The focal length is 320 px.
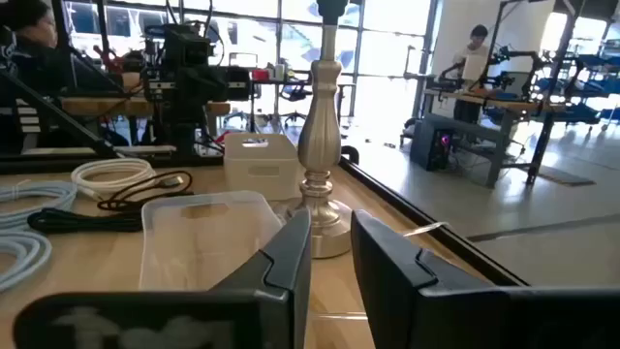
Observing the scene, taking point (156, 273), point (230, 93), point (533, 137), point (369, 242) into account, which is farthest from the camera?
point (533, 137)

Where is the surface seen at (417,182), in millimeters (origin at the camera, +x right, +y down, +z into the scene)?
(1052, 91, 3038)

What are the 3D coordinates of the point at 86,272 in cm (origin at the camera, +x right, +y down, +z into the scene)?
(-25.5, 11.5, 36.3)

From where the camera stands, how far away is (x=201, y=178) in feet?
2.164

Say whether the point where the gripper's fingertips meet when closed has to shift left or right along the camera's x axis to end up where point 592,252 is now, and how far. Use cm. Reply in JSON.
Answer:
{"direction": "right", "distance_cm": 184.3}

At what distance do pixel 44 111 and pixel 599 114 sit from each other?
4.928 meters

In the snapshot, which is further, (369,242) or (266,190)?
(266,190)

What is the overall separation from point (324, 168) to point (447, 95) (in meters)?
3.371

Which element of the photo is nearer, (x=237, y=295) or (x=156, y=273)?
(x=237, y=295)

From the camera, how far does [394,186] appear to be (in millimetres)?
2922

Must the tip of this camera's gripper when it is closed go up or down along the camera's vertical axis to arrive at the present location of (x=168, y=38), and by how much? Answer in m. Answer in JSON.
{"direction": "up", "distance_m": 0.261}

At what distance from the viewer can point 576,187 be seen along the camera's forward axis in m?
3.161

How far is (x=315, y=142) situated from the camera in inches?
16.23

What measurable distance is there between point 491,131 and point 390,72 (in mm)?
1840

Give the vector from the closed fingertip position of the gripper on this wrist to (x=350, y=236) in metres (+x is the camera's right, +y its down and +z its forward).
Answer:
(0.049, 0.069, 0.331)

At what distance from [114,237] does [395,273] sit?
1.538 feet

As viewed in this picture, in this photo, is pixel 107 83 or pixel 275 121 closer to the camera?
pixel 107 83

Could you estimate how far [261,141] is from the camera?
0.747 m

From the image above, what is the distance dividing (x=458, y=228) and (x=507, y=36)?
2569 mm

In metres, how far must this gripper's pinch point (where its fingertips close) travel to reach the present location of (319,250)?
0.323

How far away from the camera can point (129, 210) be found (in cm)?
50.9

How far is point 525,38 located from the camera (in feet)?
11.433

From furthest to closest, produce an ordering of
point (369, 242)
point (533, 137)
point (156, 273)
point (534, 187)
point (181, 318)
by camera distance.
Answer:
point (533, 137) → point (534, 187) → point (156, 273) → point (369, 242) → point (181, 318)

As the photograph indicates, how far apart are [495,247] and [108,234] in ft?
7.290

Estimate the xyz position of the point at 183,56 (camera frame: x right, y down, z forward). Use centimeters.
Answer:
(-21.5, -20.2, 54.8)

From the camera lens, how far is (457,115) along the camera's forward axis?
358.6cm

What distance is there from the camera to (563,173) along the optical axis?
3530 mm
